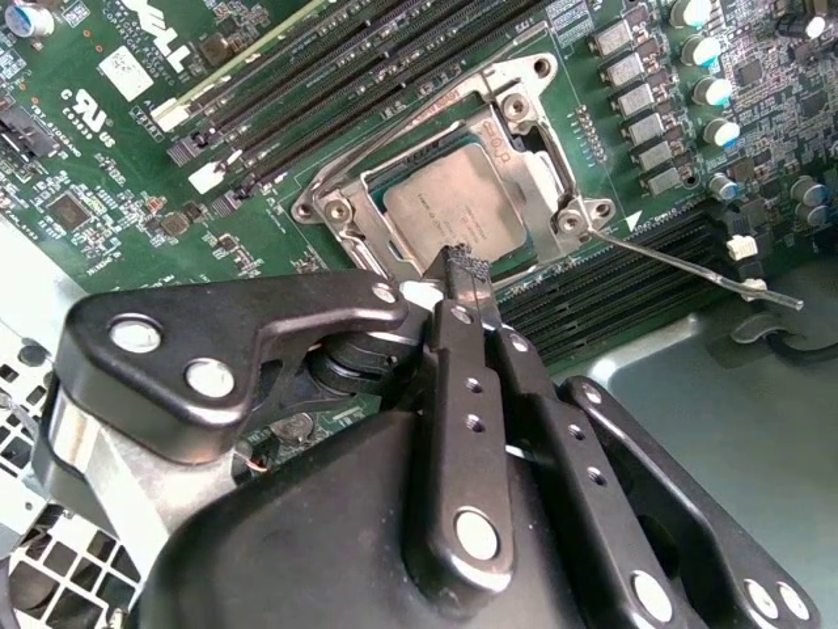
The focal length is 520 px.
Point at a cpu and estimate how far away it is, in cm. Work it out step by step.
Position in the image: (439, 210)
Endpoints: (406, 242), (504, 189)
Span in pixels = √((504 - 406)² + (242 - 189)²) = 111 px
True span ≈ 3.9 cm
Distance = focal length × true span / span in pixels = 520 × 3.9 / 111 = 18.3 cm
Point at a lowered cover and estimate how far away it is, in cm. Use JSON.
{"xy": [544, 168], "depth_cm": 16.6}
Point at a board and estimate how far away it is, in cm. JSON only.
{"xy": [105, 171], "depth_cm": 18.0}
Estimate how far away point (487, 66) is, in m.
0.161
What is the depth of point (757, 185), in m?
0.188
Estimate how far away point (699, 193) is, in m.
0.189
